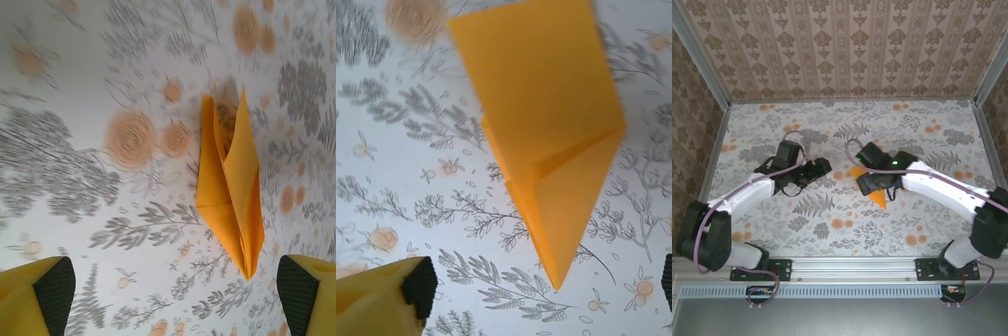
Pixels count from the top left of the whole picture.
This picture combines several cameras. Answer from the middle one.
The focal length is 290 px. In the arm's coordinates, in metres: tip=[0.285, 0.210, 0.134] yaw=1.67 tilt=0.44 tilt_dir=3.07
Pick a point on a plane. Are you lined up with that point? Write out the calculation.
Plane: pixel (544, 122)
Going straight down, the gripper lands at: (534, 206)
Gap right in the picture ≈ 0.007 m
Gap up in the picture ≈ 0.061 m
Picture right, in the arm's axes = (cos(yaw), sin(yaw)) = (cos(1.67), sin(1.67)) = (-0.099, 0.995)
Picture up, in the arm's axes = (-sin(yaw), cos(yaw)) = (-0.995, -0.099)
Move = gap right · picture right + gap up · picture up = 0.007 · (-0.099, 0.995) + 0.061 · (-0.995, -0.099) = (-0.061, 0.001) m
Target = tip + move = (0.285, 0.210) + (-0.061, 0.001) = (0.224, 0.211) m
Distance to move = √((-0.061)² + 0.001²) = 0.061 m
Lined up (within 0.02 m)? 0.061 ≥ 0.02, so no
